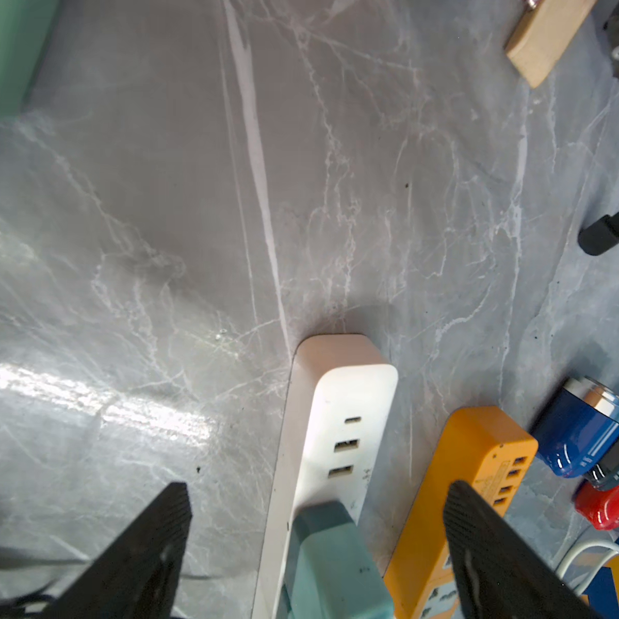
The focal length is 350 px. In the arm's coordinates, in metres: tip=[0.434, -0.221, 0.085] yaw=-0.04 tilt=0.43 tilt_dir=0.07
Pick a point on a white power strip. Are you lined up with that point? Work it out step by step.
White power strip: pixel (343, 379)
Where the gripper would land: (256, 367)
Error right in the picture ≈ 0.029 m
Error up in the picture ≈ 0.002 m
Picture right, in the arm's axes = (cos(yaw), sin(yaw)) = (cos(-0.04), sin(-0.04)) = (0.999, -0.040)
Picture up, in the arm's axes = (-sin(yaw), cos(yaw)) = (0.040, 0.999)
Move = error right × picture right + error up × picture up = 0.029 × (0.999, -0.040) + 0.002 × (0.040, 0.999) = (0.029, 0.001) m
Goal = tip + move = (0.434, -0.221) + (0.029, 0.001) = (0.463, -0.220) m
Distance to move = √(0.029² + 0.001²) = 0.029 m
Lined up (within 0.02 m)? 0.029 ≥ 0.02, so no
